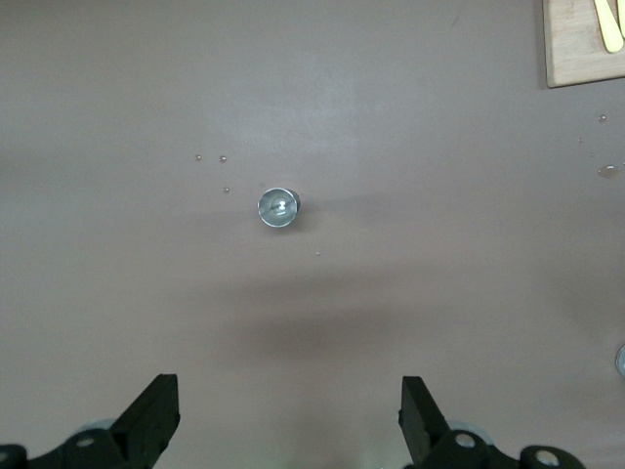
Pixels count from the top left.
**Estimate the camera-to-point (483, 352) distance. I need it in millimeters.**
Roughly 609 millimeters.

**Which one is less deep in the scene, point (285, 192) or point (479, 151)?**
Point (285, 192) is the nearer one.

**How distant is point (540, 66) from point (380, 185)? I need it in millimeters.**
It's about 284 millimeters.

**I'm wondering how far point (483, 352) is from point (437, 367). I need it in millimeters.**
About 79 millimeters.

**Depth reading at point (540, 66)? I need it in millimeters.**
541 millimeters or so.

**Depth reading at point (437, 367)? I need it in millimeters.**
About 614 millimeters.

